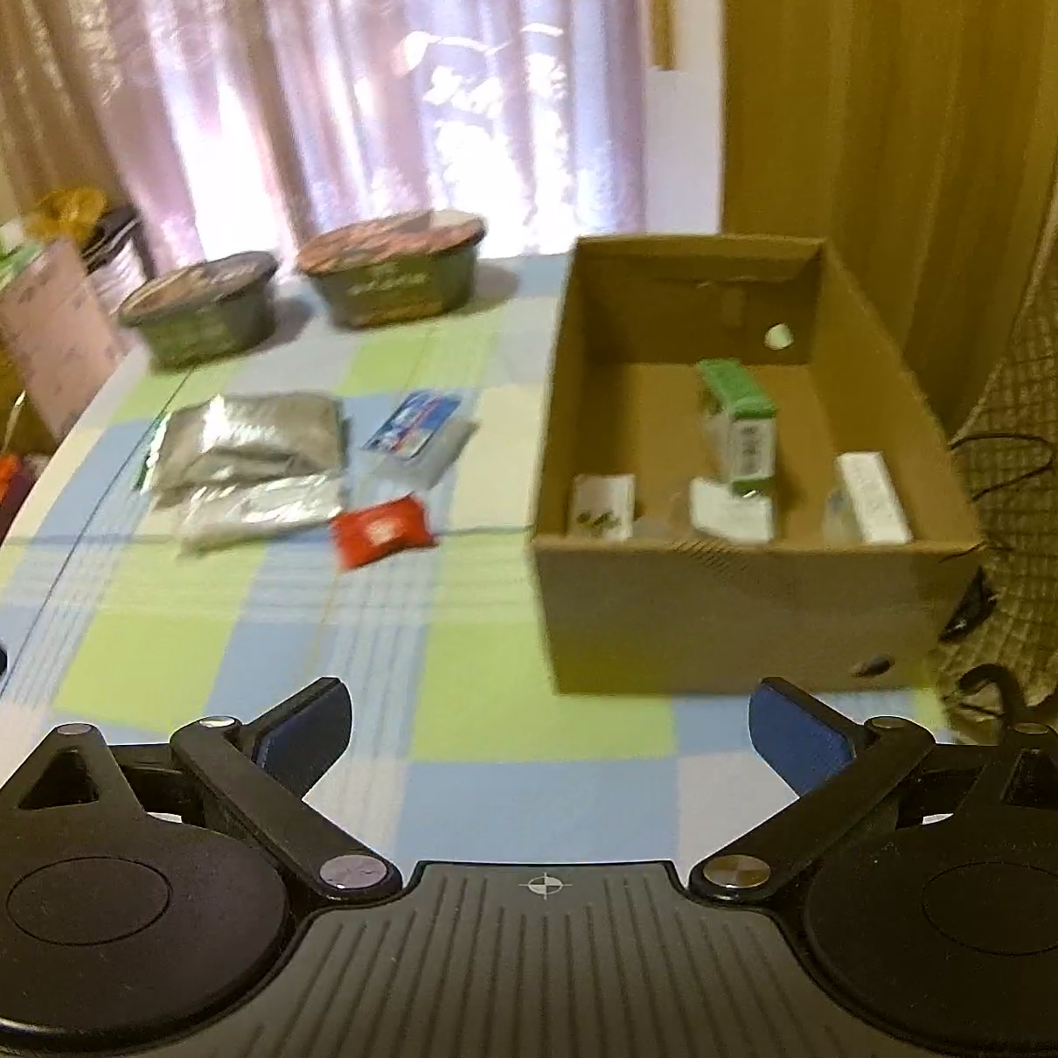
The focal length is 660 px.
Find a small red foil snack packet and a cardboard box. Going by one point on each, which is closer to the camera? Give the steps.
Small red foil snack packet: pixel (368, 534), depth ≈ 45.1 cm
Cardboard box: pixel (644, 614), depth ≈ 30.1 cm
Compare the depths: 30.1 < 45.1
Closer to the camera: cardboard box
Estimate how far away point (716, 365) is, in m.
0.47
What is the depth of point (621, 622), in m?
0.31
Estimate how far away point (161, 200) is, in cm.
139.3
